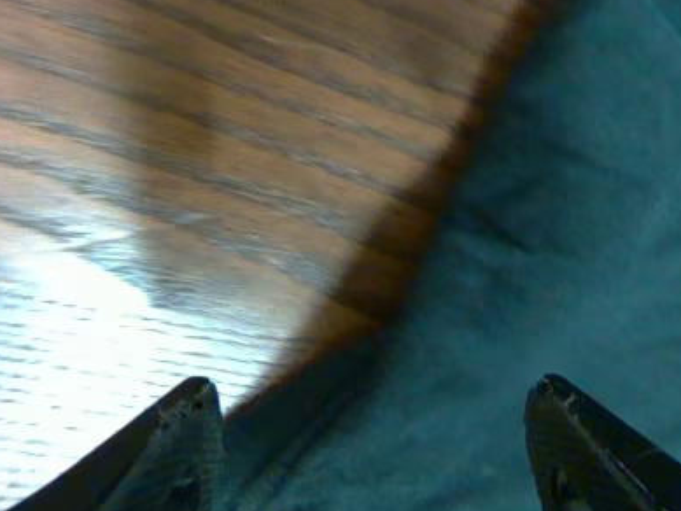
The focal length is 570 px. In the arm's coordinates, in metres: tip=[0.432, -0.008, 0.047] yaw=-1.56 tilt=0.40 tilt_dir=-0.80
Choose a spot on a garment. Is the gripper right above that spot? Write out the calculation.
Garment: pixel (680, 258)
Going straight down, the gripper lands at: (309, 296)
Error right in the picture ≈ 0.118 m
Error up in the picture ≈ 0.002 m
Picture right, in the arm's axes = (cos(yaw), sin(yaw)) = (cos(-1.56), sin(-1.56)) = (0.011, -1.000)
Picture up, in the arm's axes = (-sin(yaw), cos(yaw)) = (1.000, 0.011)
Move = error right * picture right + error up * picture up = 0.118 * (0.011, -1.000) + 0.002 * (1.000, 0.011) = (0.003, -0.118) m
Goal = tip + move = (0.432, -0.008) + (0.003, -0.118) = (0.435, -0.126) m
Distance to move = sqrt(0.003^2 + (-0.118)^2) = 0.118 m
Lined up (within 0.02 m)? 0.118 >= 0.02, so no
